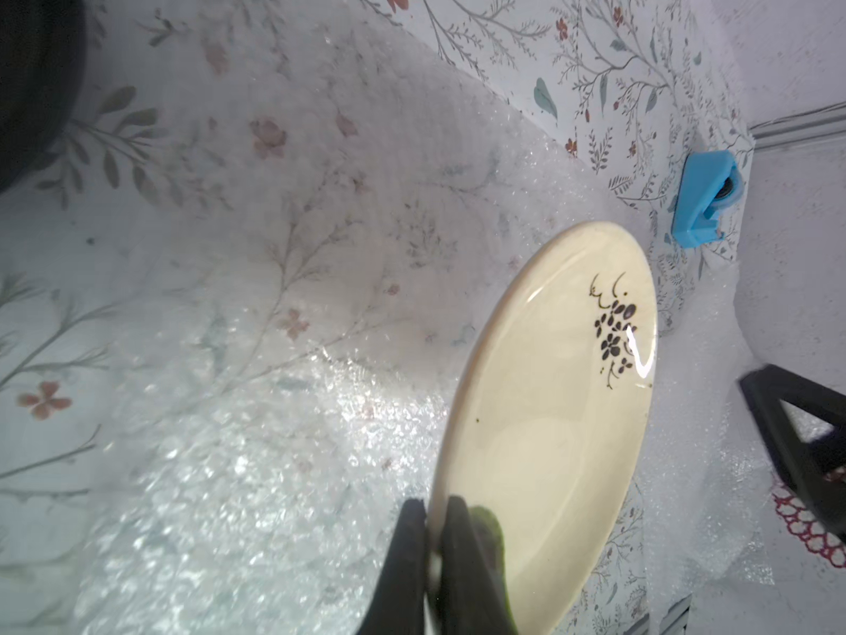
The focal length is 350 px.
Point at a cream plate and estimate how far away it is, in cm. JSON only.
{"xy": [546, 426], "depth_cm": 14.5}
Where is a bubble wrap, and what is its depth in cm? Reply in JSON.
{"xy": [687, 525], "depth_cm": 52.7}
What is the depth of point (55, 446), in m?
0.124
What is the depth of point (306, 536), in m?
0.179
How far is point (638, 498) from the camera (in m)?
0.431
